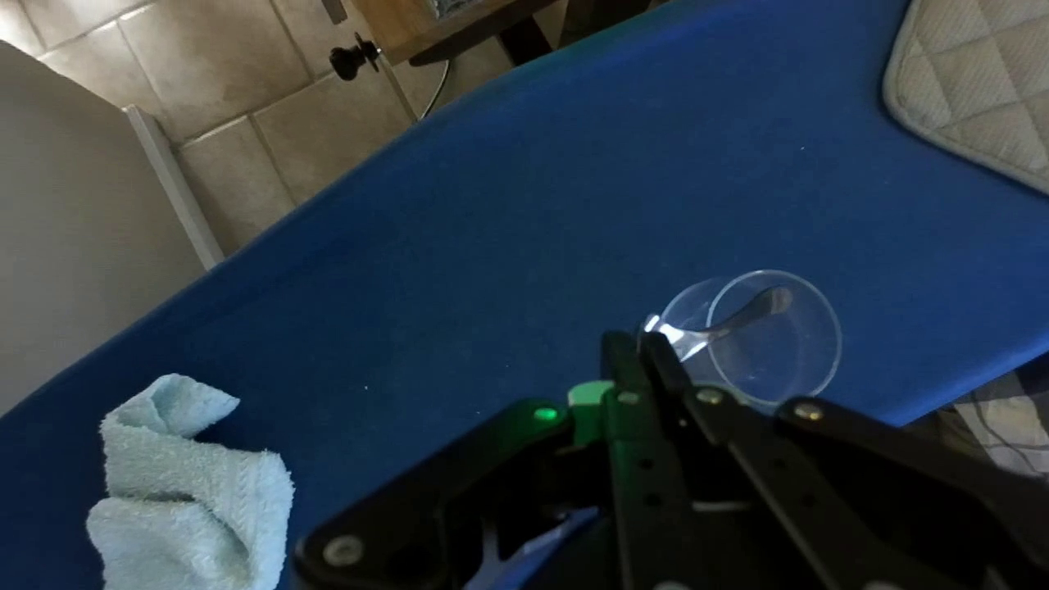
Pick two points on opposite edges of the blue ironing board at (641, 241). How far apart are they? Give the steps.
Real size ≈ 63.6 cm
Endpoints: (91, 354), (986, 171)
Size in the image = √((986 - 91)² + (354 - 171)²) = 914 px
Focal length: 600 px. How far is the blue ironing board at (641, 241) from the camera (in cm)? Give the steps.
Depth = focal length × real size / size in the image = 600 × 63.6 / 914 = 41.8 cm
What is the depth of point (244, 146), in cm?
128.6
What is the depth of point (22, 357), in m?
0.645
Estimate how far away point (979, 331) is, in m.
0.422
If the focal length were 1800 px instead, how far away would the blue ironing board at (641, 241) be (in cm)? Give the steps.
Depth = focal length × real size / size in the image = 1800 × 63.6 / 914 = 125.3 cm
